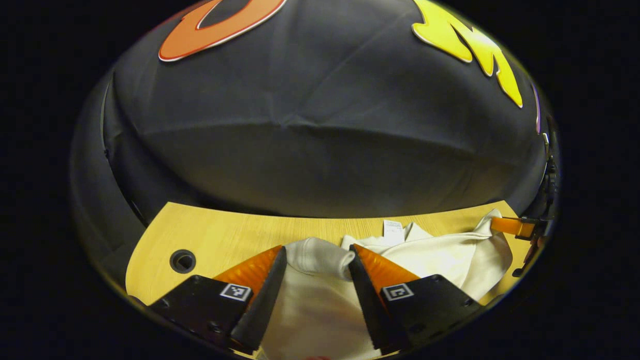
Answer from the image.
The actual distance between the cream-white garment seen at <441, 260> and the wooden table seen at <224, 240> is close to 33.6 centimeters.
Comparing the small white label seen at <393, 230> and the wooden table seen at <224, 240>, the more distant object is the small white label.
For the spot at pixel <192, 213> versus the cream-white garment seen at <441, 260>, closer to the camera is the cream-white garment seen at <441, 260>.
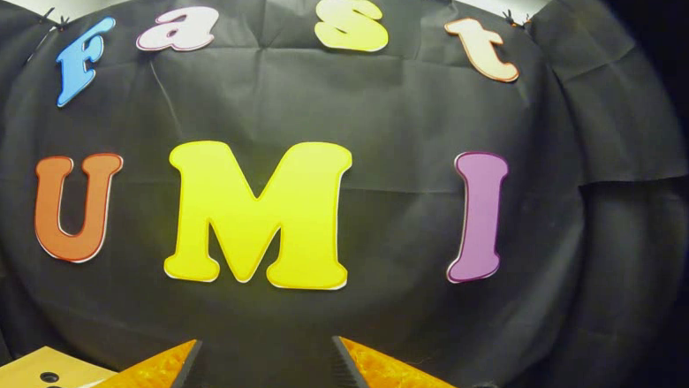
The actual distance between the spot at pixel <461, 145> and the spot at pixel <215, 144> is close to 52.5 centimeters.
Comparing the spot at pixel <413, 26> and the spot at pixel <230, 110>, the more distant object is the spot at pixel <413, 26>.
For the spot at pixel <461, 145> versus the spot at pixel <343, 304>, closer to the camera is the spot at pixel <343, 304>.
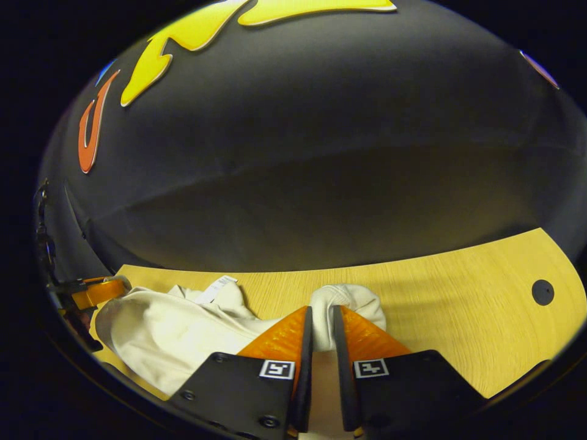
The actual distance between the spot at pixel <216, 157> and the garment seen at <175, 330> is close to 27.1 centimeters.
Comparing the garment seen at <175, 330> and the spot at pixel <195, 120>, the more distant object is the garment seen at <175, 330>.
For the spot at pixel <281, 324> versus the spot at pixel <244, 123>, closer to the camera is the spot at pixel <281, 324>.
